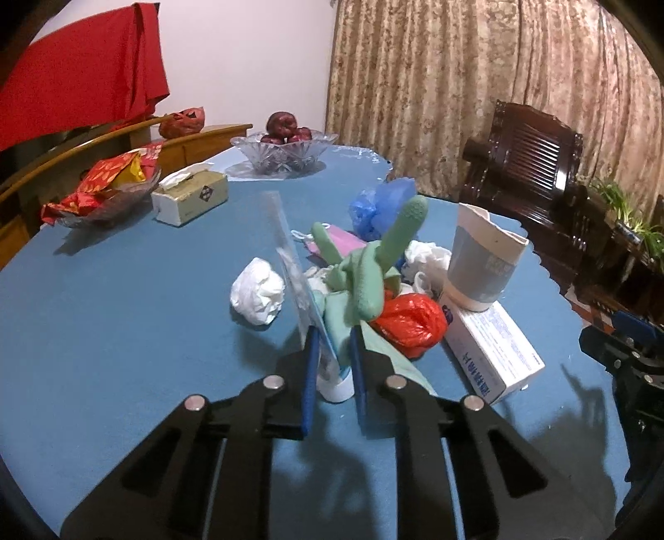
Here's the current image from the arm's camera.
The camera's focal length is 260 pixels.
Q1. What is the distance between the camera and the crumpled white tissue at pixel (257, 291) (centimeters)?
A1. Roughly 18.9 cm.

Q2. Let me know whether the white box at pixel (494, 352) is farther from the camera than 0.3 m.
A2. Nope.

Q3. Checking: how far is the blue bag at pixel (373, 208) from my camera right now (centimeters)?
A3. Roughly 28.5 cm.

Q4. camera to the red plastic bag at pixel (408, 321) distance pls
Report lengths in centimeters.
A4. Roughly 16.8 cm.

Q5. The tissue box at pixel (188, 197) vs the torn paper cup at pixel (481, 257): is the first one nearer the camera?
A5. Nope.

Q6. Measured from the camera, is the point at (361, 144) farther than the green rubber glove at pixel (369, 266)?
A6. Yep.

